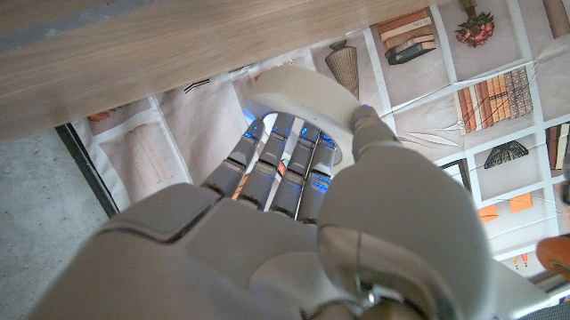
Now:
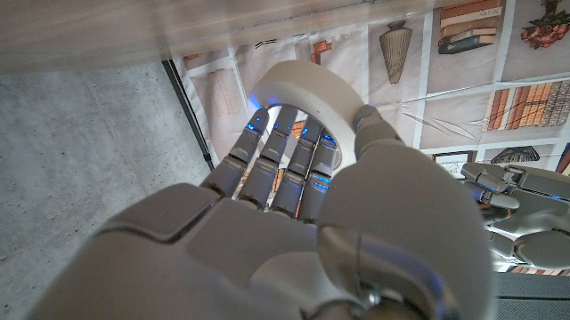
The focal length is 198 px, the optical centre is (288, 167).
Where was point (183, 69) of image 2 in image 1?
[88, 136]
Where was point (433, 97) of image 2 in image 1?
[400, 109]
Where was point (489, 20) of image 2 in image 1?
[423, 28]
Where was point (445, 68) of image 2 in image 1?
[401, 78]
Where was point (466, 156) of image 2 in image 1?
[457, 166]
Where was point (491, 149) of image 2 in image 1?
[478, 153]
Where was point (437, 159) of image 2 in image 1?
hidden
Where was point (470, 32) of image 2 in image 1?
[411, 41]
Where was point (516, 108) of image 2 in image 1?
[483, 104]
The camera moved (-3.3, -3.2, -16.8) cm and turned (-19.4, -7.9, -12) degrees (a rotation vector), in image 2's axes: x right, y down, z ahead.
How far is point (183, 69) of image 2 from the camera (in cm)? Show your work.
Same point in image 1: (88, 136)
Lens distortion: small, but non-square pixels can throw off triangulation
Depth ≈ 63.6 cm
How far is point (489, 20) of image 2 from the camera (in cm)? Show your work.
Same point in image 1: (423, 28)
Lens distortion: small, but non-square pixels can throw off triangulation
Depth ≈ 46.7 cm
